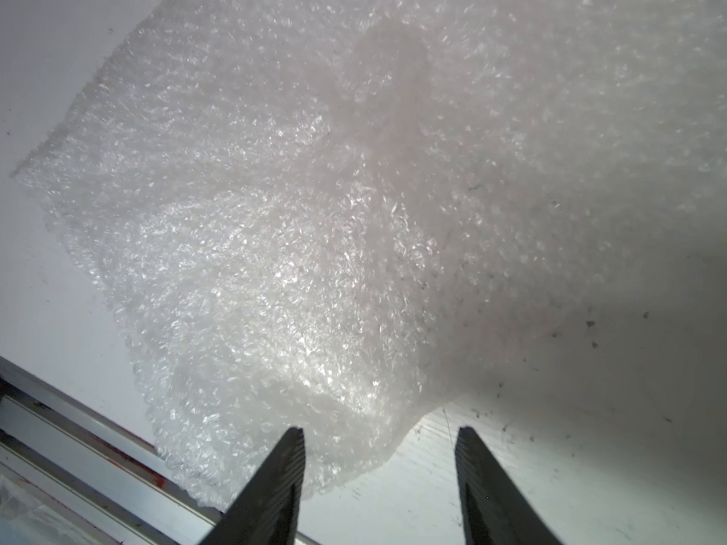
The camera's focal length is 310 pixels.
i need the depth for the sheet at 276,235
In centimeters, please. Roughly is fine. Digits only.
19
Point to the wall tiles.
no wall tiles in view
